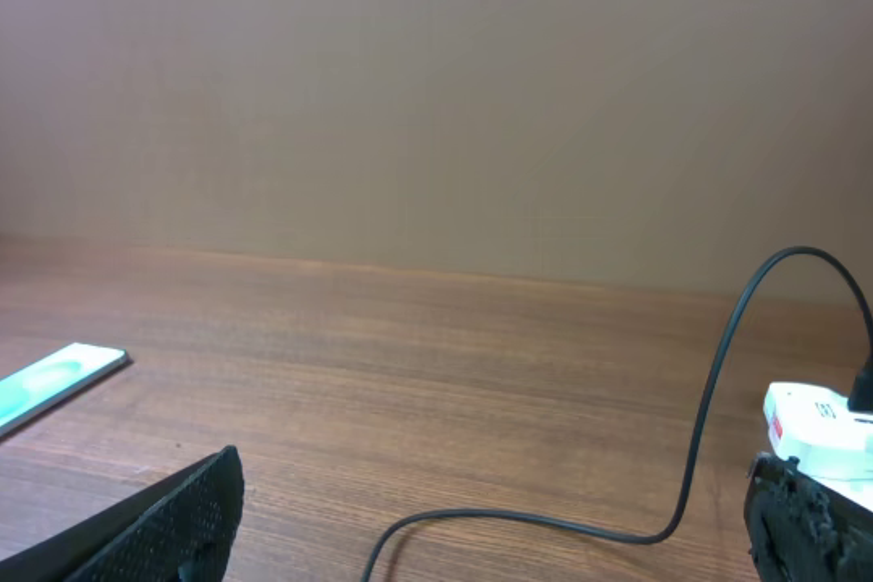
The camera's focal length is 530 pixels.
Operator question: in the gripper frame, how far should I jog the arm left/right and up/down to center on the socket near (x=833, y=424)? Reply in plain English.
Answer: It's 0.198 m to the right and 0.129 m down in the gripper's frame.
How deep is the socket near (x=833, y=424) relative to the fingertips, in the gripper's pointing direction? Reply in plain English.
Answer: 0.177 m along the approach axis.
